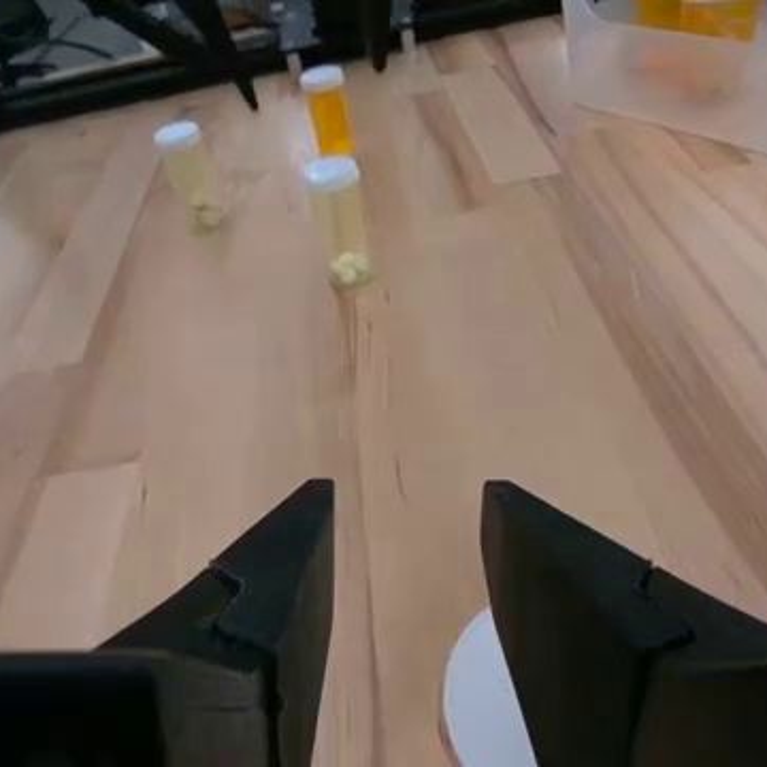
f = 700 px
how far left or right do the fingers have to go to be in line with the ribbed white cap near (177, 135)
Answer: Left 111 millimeters.
how far forward must the claw go to be level with the ribbed white cap near (177, 135)
Answer: 322 millimeters.
